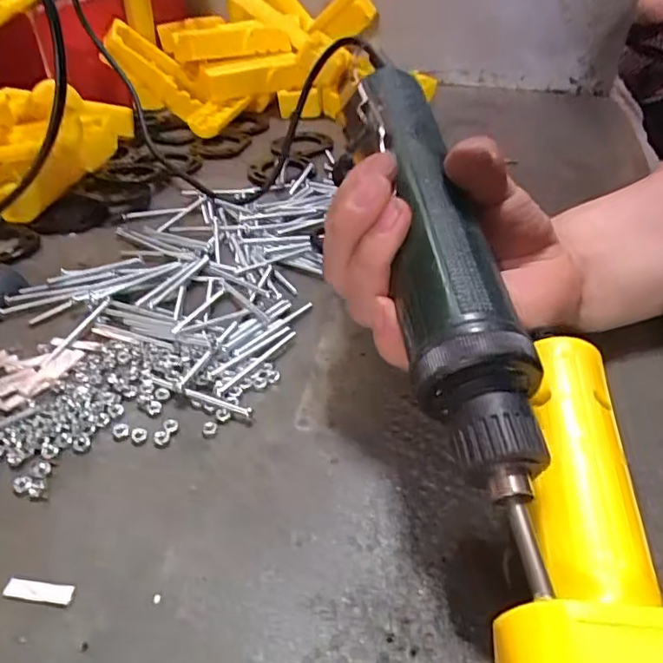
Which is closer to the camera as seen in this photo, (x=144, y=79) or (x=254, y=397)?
(x=254, y=397)

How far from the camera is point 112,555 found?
0.683ft

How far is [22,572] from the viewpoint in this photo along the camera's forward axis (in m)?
0.202

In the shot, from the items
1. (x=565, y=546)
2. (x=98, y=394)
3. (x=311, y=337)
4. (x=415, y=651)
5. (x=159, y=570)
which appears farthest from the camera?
(x=311, y=337)

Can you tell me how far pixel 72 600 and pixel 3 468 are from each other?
74 mm

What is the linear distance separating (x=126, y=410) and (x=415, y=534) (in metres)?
0.142

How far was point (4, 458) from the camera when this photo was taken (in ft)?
0.790

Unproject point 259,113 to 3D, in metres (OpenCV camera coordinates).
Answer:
(-0.079, -0.236, 0.603)

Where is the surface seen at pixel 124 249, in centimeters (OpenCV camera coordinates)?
(-14.1, -5.6, 38.0)

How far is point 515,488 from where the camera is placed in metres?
0.159

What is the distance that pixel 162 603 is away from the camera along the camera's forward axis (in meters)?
0.194

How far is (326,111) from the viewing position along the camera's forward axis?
1.898 feet

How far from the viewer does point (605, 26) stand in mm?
624

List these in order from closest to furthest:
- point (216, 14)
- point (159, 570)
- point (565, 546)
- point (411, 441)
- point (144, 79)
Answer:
point (565, 546), point (159, 570), point (411, 441), point (144, 79), point (216, 14)

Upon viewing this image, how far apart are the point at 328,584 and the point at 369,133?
18.3 cm

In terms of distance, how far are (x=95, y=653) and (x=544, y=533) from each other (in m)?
0.148

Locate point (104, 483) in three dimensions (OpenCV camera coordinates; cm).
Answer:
(-9.5, 6.4, 23.4)

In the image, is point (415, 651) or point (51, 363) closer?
point (415, 651)

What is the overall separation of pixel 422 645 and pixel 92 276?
27.9 centimetres

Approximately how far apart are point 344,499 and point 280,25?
0.575 meters

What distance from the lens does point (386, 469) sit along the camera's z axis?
0.757ft

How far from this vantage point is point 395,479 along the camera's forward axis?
0.227m

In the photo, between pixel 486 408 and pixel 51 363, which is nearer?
pixel 486 408
